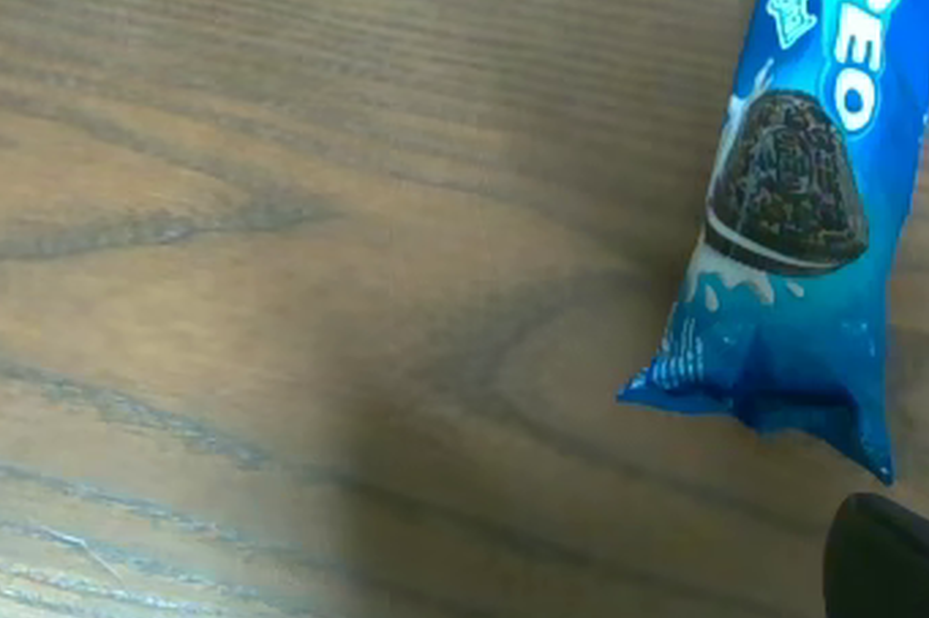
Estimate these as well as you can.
How deep is the blue Oreo packet near (813, 140) relative to the fingertips, in the gripper's pointing direction, in centimeters? No need to be exact. Leave out the unit.
11
Going by the picture from the wrist, should the gripper shift up or shift down to point at the blue Oreo packet near (813, 140)?
up
State the lateral offset of the blue Oreo packet near (813, 140) with respect to the gripper tips. Give it in centimeters. No need to be exact. Leave out the unit. Use signs: + is right.
+9
